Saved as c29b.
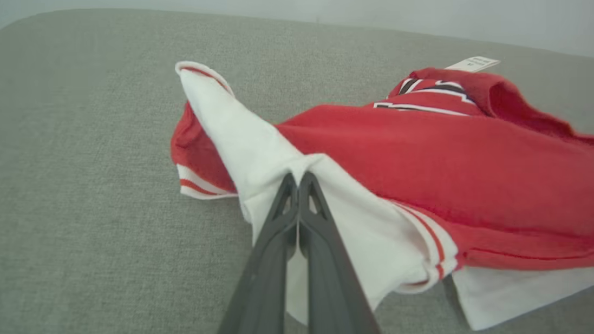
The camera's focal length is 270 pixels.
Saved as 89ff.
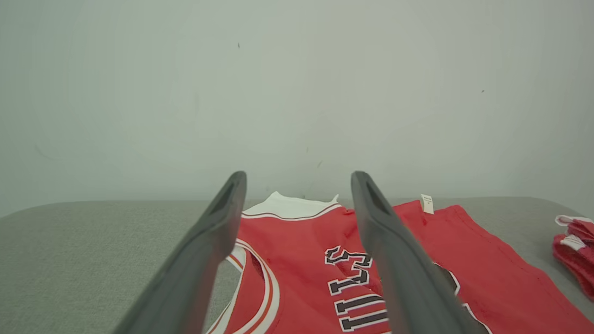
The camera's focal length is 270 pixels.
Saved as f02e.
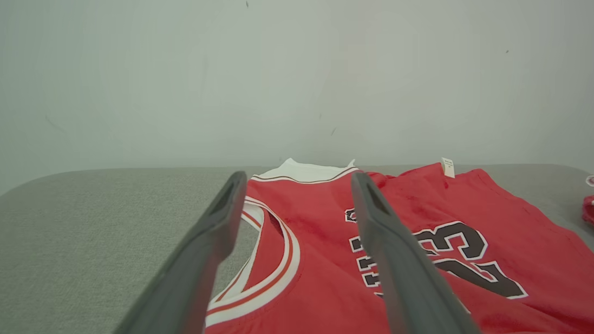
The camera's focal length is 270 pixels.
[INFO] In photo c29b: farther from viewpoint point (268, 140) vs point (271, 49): Point (271, 49)
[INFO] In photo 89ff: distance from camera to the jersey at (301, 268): 0.283 m
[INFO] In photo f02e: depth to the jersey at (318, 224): 0.274 m
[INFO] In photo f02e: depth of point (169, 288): 0.062 m
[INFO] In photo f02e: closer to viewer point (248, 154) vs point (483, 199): Point (483, 199)
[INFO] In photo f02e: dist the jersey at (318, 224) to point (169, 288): 0.220 m
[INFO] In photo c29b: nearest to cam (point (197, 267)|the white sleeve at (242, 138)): The white sleeve at (242, 138)
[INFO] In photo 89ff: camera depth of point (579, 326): 0.260 m
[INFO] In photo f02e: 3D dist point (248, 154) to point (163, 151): 0.179 m
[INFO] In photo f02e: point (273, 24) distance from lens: 0.468 m
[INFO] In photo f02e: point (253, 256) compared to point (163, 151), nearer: Point (253, 256)
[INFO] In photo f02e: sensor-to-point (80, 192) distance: 0.344 m
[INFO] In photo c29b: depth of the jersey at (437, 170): 0.124 m
